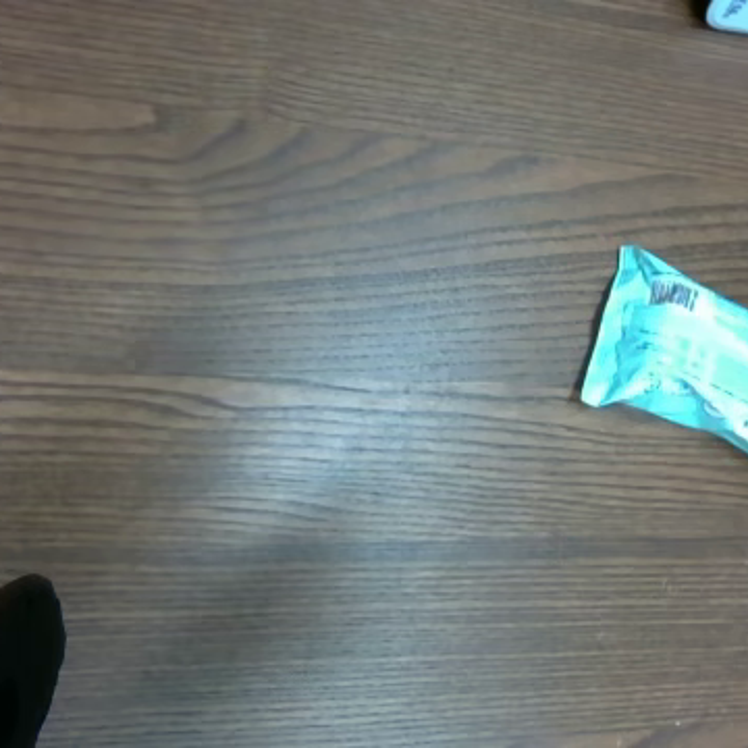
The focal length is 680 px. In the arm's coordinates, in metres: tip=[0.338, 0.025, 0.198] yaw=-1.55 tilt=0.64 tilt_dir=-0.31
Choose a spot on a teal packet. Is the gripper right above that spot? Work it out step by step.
Teal packet: at (695, 360)
Going straight down, the gripper lands at: (288, 521)
Error right in the image ≈ 0.202 m
Error up in the image ≈ 0.080 m
Image right, in the arm's axes = (cos(yaw), sin(yaw)) = (cos(-1.55), sin(-1.55)) = (0.021, -1.000)
Image up, in the arm's axes = (-sin(yaw), cos(yaw)) = (1.000, 0.021)
Move = error right × image right + error up × image up = 0.202 × (0.021, -1.000) + 0.080 × (1.000, 0.021) = (0.084, -0.200) m
Target = tip + move = (0.338, 0.025) + (0.084, -0.200) = (0.422, -0.175) m
Length of the move = √(0.084² + (-0.200)²) = 0.217 m
Lined up (within 0.02 m)? 0.217 ≥ 0.02, so no
